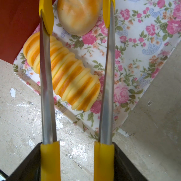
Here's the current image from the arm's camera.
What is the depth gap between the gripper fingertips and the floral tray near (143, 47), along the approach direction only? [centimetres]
That'd be 13.5cm.

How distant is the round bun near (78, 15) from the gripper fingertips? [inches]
Around 6.4in to the round bun near (78, 15).

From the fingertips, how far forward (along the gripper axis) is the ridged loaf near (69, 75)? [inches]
3.1in forward.

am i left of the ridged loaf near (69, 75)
no

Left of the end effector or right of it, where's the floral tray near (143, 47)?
For the floral tray near (143, 47), it's right.

